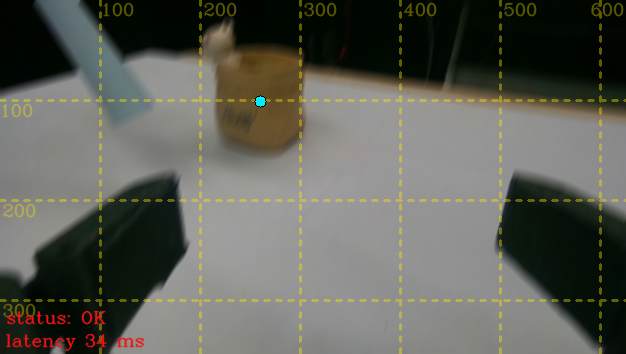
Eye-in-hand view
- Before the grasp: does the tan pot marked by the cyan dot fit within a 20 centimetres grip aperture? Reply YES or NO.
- YES
